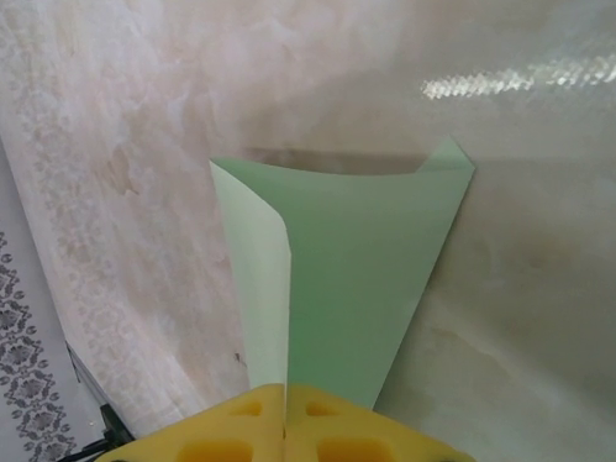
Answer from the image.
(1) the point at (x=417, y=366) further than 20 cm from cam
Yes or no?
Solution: no
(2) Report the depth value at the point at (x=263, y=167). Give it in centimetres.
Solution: around 10.9 cm
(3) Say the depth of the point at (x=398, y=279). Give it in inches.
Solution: around 4.1 in
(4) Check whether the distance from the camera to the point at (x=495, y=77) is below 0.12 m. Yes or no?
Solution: yes
